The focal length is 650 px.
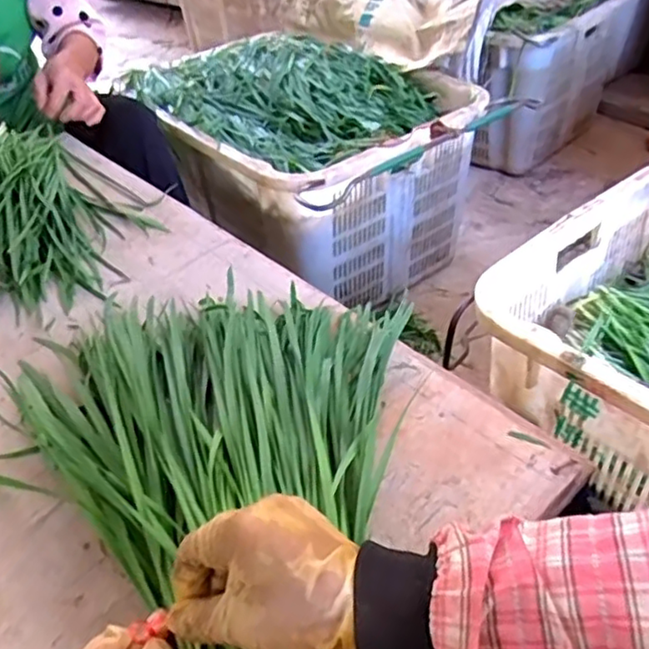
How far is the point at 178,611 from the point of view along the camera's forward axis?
344 millimetres

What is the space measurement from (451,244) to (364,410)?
0.87 meters

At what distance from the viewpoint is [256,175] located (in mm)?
972

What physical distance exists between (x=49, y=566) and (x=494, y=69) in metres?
1.30

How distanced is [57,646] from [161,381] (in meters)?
0.19

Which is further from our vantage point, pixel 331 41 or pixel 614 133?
pixel 614 133

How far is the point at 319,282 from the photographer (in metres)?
1.12

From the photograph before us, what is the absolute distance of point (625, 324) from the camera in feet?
2.63

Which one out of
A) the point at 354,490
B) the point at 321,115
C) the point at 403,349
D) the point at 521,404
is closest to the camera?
the point at 354,490

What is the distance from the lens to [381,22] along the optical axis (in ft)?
4.16

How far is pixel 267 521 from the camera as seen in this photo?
32.6cm

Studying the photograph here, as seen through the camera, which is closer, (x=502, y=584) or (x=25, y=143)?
(x=502, y=584)

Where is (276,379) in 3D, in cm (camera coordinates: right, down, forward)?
(-3.9, 4.4, 52.4)

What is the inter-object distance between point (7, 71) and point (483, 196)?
99.8 cm

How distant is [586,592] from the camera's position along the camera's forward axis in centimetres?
27.7

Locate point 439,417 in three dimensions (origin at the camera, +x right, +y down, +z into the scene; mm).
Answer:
(97, 79, 549)

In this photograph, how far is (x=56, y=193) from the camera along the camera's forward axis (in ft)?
2.74

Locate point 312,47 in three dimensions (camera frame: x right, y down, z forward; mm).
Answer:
(-25, -563, 1313)

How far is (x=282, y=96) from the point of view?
3.889ft

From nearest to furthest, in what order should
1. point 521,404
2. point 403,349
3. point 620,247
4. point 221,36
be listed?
point 403,349, point 521,404, point 620,247, point 221,36

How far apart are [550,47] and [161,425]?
120.9cm

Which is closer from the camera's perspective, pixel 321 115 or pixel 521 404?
pixel 521 404

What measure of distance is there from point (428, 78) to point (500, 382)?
68.4 centimetres
